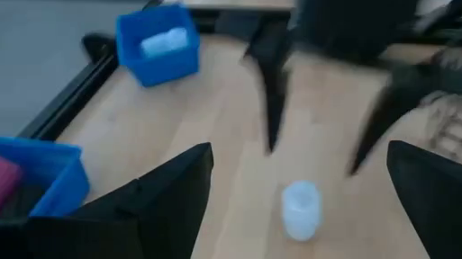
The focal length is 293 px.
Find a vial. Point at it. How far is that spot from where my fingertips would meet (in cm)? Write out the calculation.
Where the fingertips would meet: pixel (301, 151), depth: about 11.0 cm
Vial: pixel (299, 209), depth: about 23.6 cm
Forward = object depth - fingertip depth = 23.6 - 11.0 = 12.6 cm
Right of the fingertips: about 1.0 cm
Down from the fingertips: about 6.9 cm
Total distance = sqrt(forward^2 + right^2 + down^2) = sqrt(12.6^2 + 1.0^2 + 6.9^2) = 14.4 cm
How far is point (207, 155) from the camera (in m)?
0.10
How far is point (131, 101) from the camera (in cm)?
42.6
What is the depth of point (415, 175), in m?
0.09
